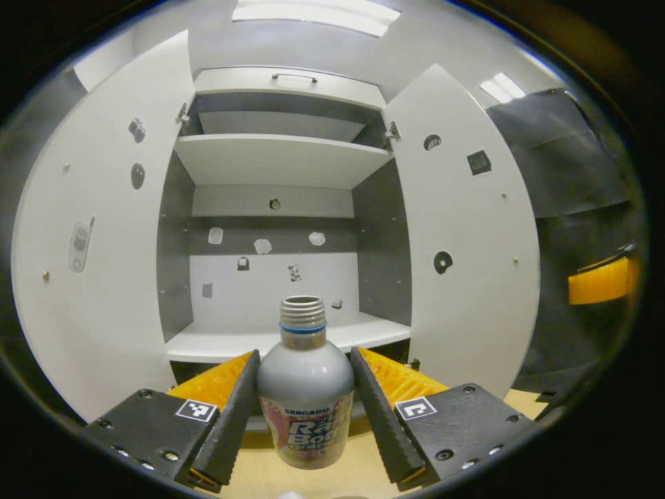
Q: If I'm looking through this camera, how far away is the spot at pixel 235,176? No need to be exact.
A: about 50 centimetres
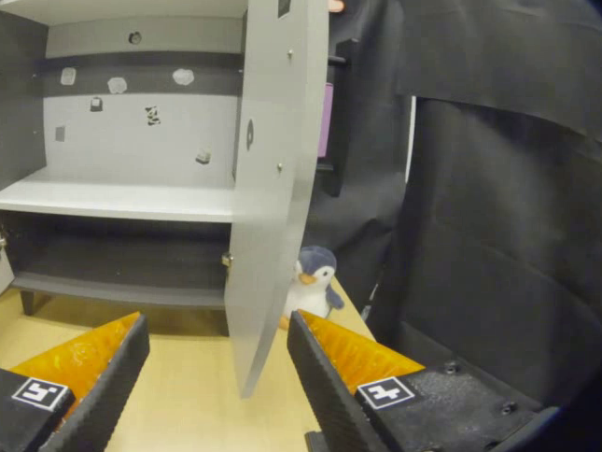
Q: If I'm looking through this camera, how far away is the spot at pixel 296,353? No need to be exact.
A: about 14 centimetres
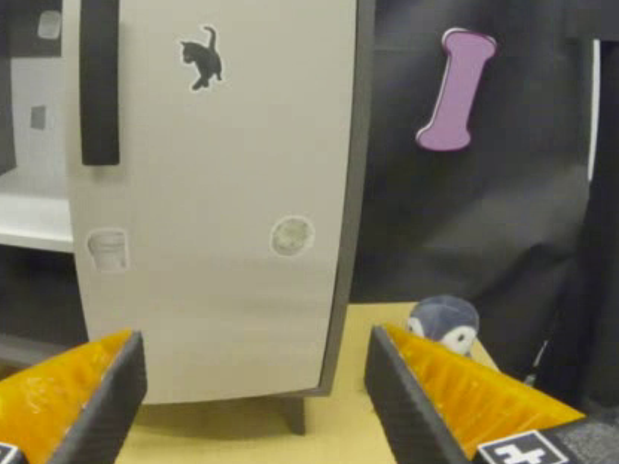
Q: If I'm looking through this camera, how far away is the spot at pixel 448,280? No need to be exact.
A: about 121 centimetres
